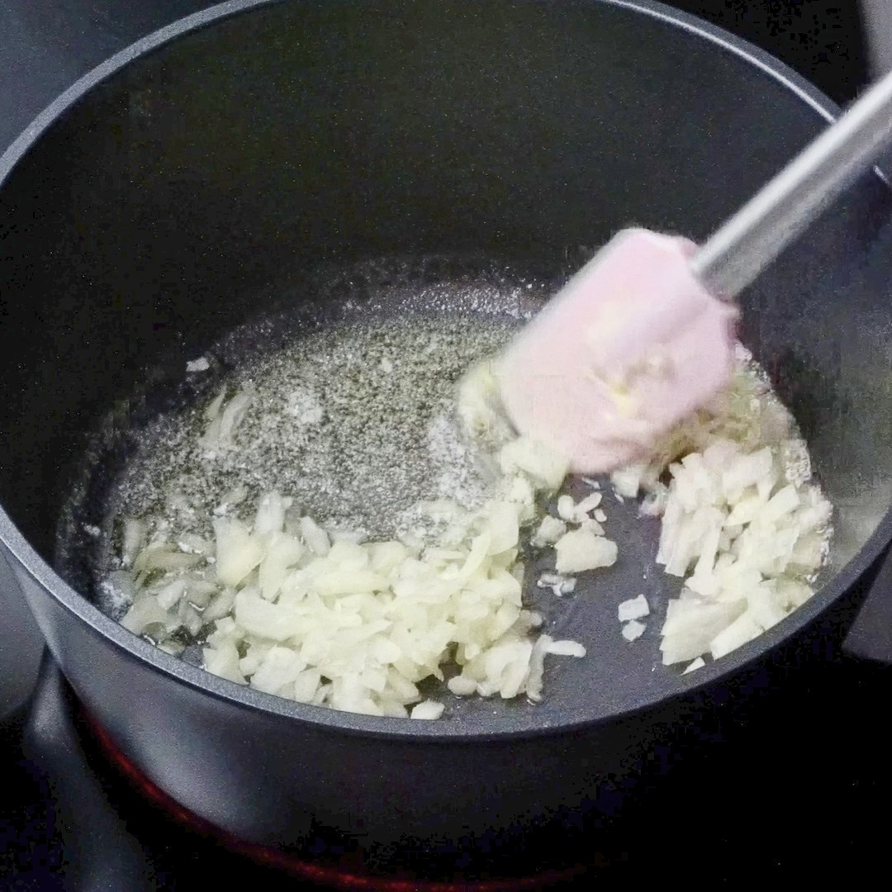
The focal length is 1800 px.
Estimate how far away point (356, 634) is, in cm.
40.0
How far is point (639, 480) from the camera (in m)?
0.455
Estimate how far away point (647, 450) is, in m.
0.451
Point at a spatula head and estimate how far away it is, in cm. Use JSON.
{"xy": [619, 354], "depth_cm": 41.7}
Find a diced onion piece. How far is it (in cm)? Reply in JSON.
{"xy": [235, 550], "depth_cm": 43.2}
